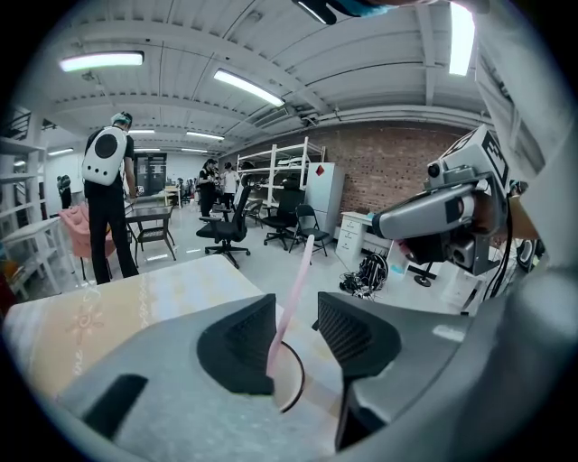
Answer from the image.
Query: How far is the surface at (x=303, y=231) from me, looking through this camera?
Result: 7.1ft.
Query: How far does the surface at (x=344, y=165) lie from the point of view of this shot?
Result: 8.5ft.
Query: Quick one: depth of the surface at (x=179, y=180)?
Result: 14.9ft.
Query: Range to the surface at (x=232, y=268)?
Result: 1.2ft.
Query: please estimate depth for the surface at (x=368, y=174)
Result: 7.6ft.
